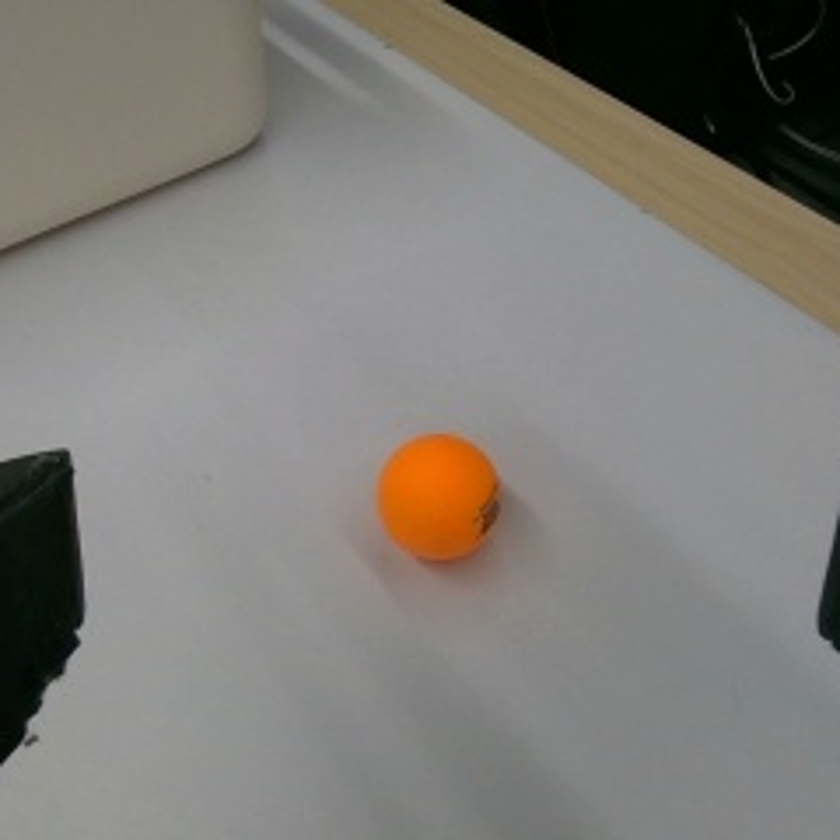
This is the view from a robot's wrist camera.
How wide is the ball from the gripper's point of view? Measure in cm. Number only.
3.8
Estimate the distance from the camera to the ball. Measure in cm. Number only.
22.8
